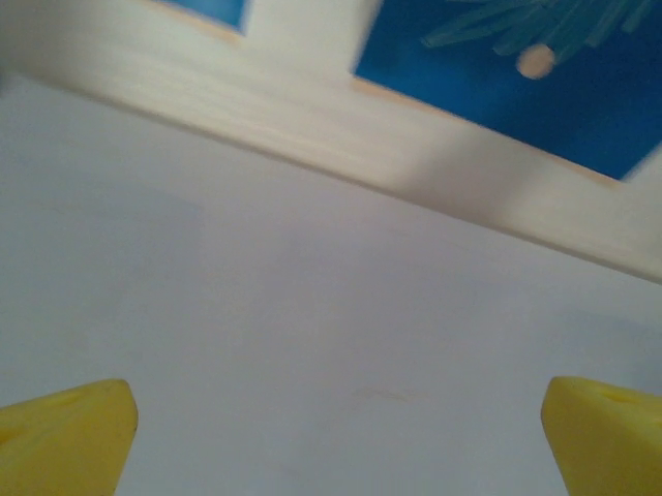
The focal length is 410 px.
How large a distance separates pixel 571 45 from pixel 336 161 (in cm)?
29.4

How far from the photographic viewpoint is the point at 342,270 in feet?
1.387

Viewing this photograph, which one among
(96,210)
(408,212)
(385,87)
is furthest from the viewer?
(408,212)

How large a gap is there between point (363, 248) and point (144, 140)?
273mm

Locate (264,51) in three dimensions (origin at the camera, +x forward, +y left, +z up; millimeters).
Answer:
(443, 74, 215)

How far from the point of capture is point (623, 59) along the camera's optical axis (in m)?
0.449

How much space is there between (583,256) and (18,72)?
2.703 ft

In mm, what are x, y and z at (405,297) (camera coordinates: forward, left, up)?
(431, -79, -53)

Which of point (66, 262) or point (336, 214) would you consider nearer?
point (66, 262)

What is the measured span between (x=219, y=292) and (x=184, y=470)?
5.52 inches

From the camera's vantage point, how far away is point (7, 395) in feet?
0.804

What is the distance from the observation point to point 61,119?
0.424 metres

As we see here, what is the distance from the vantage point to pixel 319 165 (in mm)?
540

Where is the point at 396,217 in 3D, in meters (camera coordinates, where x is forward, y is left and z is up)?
(0.523, -0.083, 0.038)

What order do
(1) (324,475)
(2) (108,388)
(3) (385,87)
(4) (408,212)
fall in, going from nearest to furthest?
1. (2) (108,388)
2. (1) (324,475)
3. (3) (385,87)
4. (4) (408,212)

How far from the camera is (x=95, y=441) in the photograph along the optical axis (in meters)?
0.079

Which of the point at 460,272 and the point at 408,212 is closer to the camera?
the point at 460,272

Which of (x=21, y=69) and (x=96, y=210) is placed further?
(x=21, y=69)

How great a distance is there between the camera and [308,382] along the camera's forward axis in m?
0.323

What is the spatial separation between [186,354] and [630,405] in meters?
0.284

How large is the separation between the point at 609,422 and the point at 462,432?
0.993ft

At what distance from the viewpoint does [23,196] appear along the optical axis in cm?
34.3

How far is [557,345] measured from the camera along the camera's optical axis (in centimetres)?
46.8
